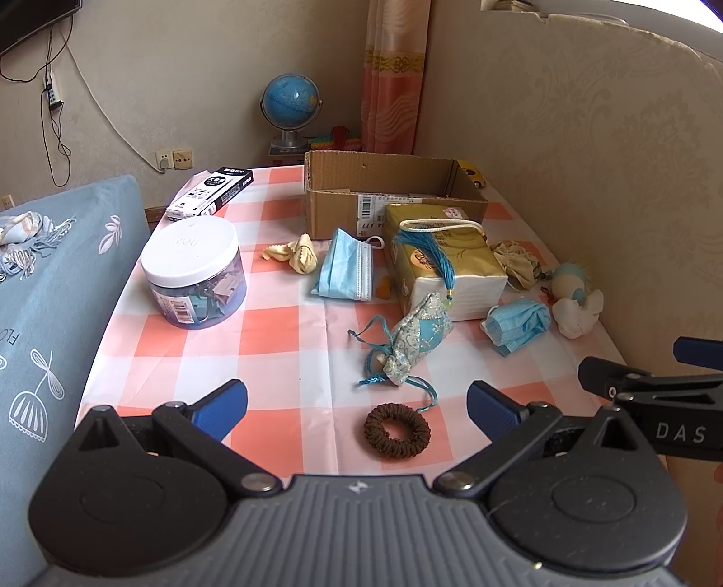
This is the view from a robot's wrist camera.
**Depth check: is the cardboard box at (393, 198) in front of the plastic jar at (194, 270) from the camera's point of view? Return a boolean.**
false

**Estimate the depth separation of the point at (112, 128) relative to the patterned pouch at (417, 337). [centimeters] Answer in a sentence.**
Compared with the patterned pouch at (417, 337), the point at (112, 128) is farther from the lens by 74.9 cm.

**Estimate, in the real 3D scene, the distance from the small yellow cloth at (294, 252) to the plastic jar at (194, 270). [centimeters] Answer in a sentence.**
The distance of the small yellow cloth at (294, 252) from the plastic jar at (194, 270) is about 11.9 cm.

